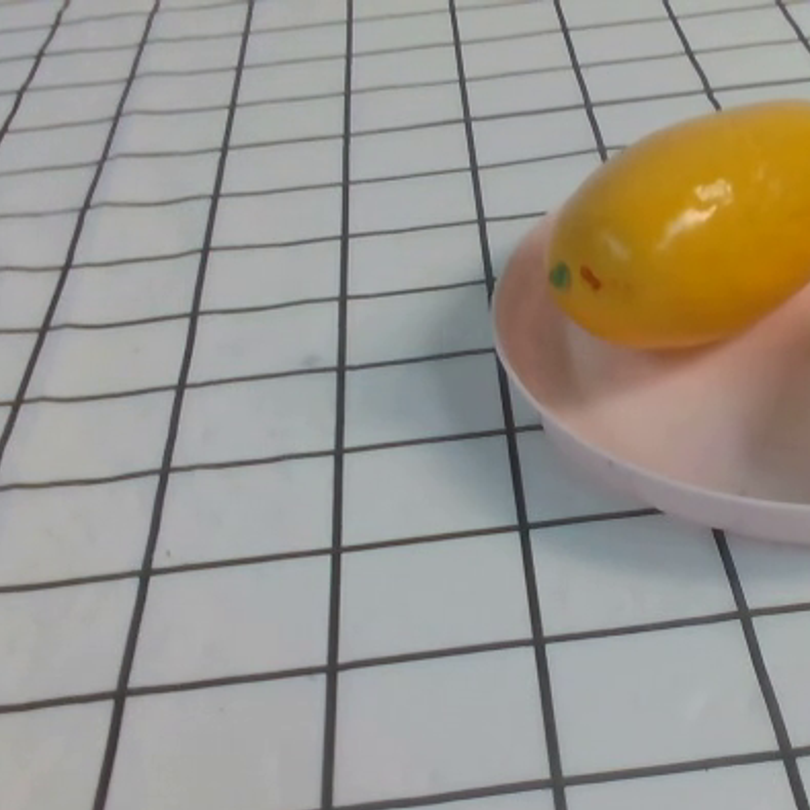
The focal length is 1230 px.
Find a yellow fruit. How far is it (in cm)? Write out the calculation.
Location: (726, 210)
Edges: (656, 131), (765, 312)
Span in pixels = sqrt((765 - 656)**2 + (312 - 131)**2) = 211 px
Actual span ~ 5.7 cm
Distance from the camera = focal length * actual span / span in pixels = 1230 * 5.7 / 211 = 33.2 cm
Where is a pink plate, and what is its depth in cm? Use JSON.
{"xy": [726, 435], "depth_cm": 33.4}
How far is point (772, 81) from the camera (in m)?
0.498
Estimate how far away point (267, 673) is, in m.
0.289
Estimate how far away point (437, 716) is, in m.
0.275
